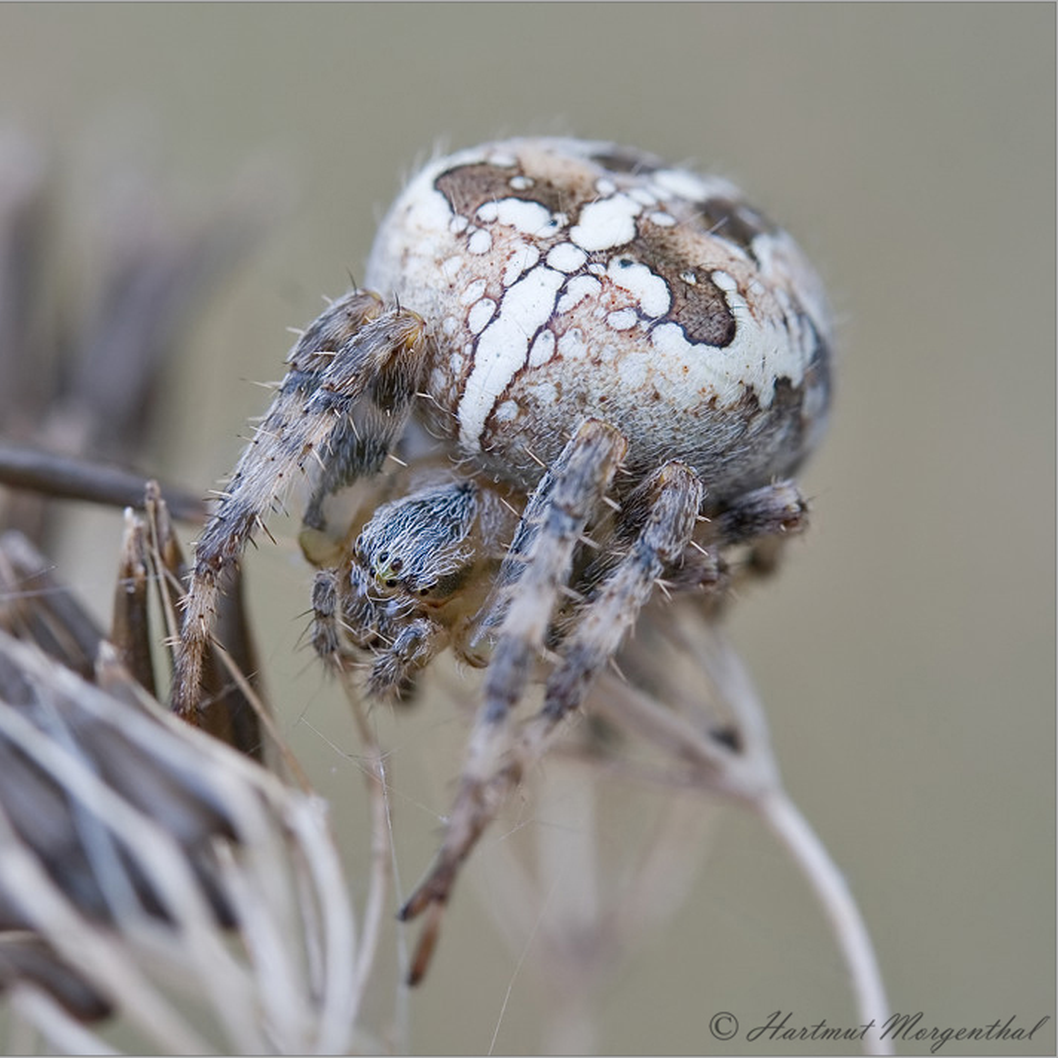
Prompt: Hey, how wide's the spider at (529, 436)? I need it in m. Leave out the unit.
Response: 0.010

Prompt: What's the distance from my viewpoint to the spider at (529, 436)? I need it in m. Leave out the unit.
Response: 0.041

